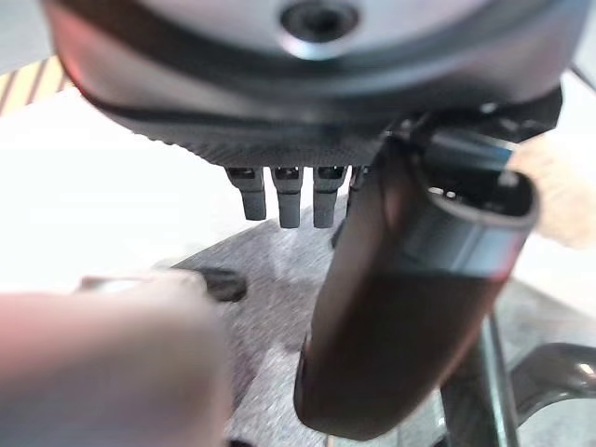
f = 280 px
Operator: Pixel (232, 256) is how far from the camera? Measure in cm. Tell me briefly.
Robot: The camera is separated from pixel (232, 256) by 62.3 cm.
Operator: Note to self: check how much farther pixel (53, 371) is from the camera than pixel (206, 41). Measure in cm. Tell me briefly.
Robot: The depth of pixel (53, 371) exceeds that of pixel (206, 41) by 6.8 cm.
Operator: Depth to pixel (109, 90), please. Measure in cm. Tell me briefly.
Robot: The depth of pixel (109, 90) is 5.2 cm.
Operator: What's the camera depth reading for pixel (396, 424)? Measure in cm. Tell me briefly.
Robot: Seen from the camera, pixel (396, 424) lies at a depth of 9.8 cm.
